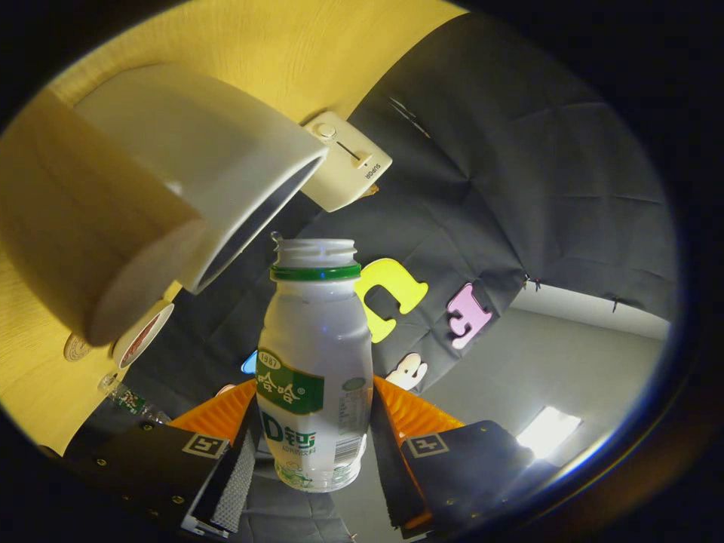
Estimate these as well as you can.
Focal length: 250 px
* **spatial distance the pale switch box at (348, 162) to the bottle at (314, 370):** 15.2 in.
* **deeper of the pale switch box at (348, 162) and point (452, 271):** Point (452, 271).
* **shallower of the bottle at (314, 370) and point (467, 410):** The bottle at (314, 370).
